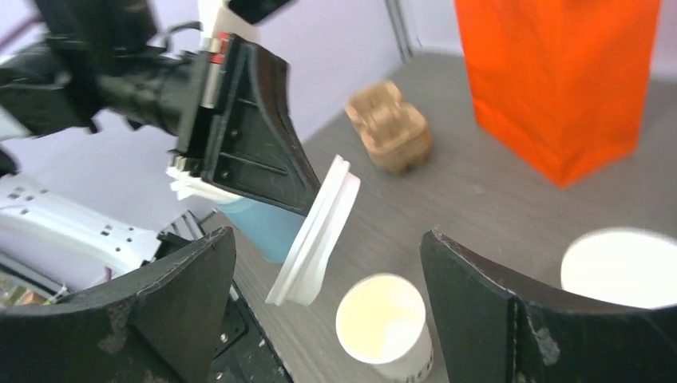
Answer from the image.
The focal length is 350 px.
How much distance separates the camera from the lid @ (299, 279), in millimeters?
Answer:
Approx. 160 millimeters
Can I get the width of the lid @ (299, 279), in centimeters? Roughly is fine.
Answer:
Approx. 2 centimeters
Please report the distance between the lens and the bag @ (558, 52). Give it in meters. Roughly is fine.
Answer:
Approx. 0.34 meters
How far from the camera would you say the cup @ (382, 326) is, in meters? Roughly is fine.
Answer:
Approx. 0.33 meters
